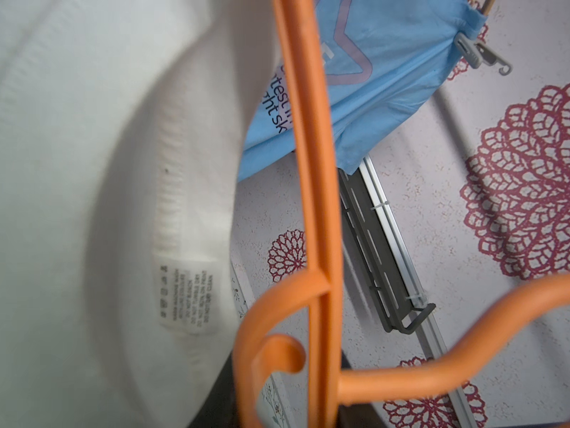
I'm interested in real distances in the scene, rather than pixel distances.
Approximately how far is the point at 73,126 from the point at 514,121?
65.1cm

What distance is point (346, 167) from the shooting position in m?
0.449

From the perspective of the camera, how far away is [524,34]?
17.09 inches

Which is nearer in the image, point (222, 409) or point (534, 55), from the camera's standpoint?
point (222, 409)

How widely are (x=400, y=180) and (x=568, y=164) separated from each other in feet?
0.928

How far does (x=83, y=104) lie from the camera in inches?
2.34

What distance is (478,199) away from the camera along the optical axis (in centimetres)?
48.5

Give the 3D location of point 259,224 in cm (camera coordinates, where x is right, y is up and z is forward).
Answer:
(-6.9, -2.5, 66.2)

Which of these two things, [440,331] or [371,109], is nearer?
[371,109]

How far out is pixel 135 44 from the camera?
0.061m

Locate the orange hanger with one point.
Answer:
(318, 222)

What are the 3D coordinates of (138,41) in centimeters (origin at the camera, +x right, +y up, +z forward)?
(-3.7, 4.1, 6.1)

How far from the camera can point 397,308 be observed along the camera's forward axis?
0.502 meters

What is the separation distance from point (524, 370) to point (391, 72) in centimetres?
64.5

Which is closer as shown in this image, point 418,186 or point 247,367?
point 247,367

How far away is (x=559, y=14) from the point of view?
415 millimetres

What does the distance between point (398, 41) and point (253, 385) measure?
352 millimetres

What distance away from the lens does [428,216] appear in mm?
521
